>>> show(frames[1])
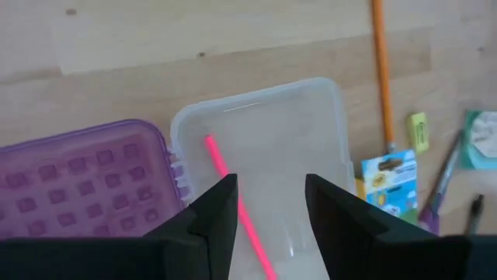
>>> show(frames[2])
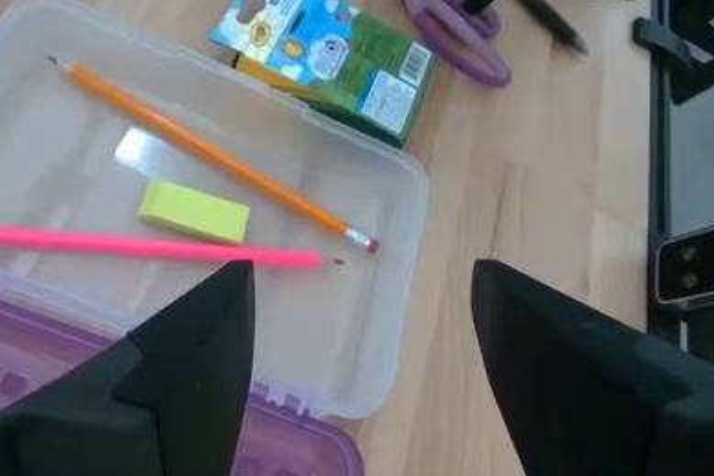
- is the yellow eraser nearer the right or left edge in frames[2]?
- Left
